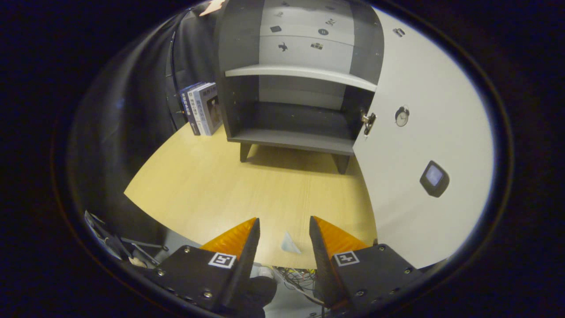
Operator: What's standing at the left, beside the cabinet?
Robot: A few upright books are standing there.
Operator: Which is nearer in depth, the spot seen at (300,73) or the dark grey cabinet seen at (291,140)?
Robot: spot seen at (300,73)
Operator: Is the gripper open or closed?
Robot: It's open.
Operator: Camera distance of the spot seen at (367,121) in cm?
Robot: 27.5
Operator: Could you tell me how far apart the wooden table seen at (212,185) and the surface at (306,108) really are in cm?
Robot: 46.8
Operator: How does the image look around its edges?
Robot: The edges are black, with a curved fisheye view in the middle.
